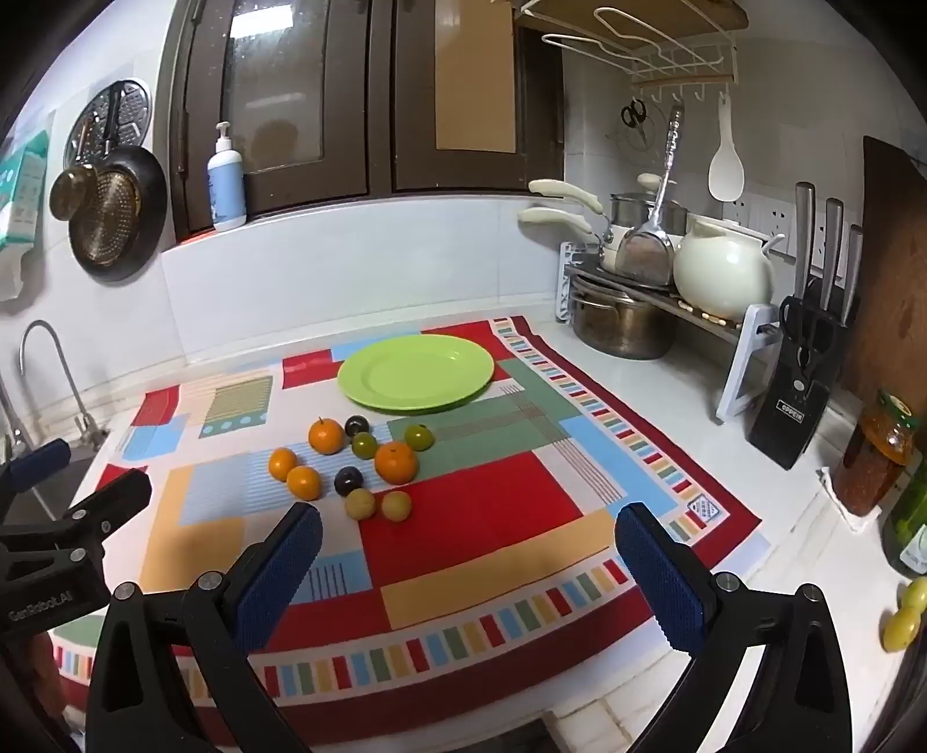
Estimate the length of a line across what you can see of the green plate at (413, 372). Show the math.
Real size: about 21.7 cm
Edge pixels: (337, 378), (493, 367)
Apparent size = sqrt((493 - 337)^2 + (378 - 367)^2) = 156 px
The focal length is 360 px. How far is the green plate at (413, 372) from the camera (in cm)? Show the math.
Depth = focal length * real size / apparent size = 360 * 21.7 / 156 = 50.1 cm
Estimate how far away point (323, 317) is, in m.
0.549
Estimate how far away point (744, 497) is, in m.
0.289
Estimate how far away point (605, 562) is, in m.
0.249
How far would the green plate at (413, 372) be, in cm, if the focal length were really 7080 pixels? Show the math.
Depth = focal length * real size / apparent size = 7080 * 21.7 / 156 = 984.8 cm
